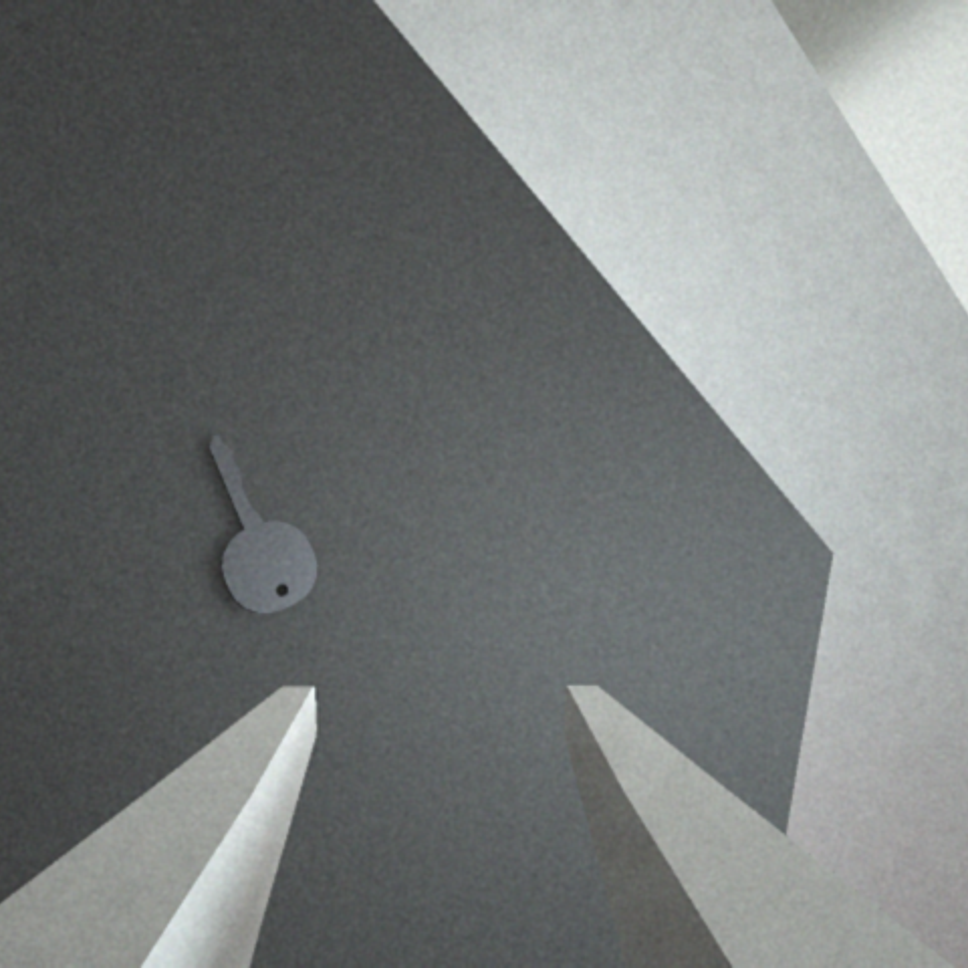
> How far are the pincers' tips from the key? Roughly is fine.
That's about 89 mm.
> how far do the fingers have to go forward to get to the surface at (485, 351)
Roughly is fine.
153 mm forward.
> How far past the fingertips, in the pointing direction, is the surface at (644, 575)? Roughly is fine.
148 mm from the fingertips.
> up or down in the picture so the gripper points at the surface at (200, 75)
Go up to aim at the surface at (200, 75).
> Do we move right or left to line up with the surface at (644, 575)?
I'd say right.
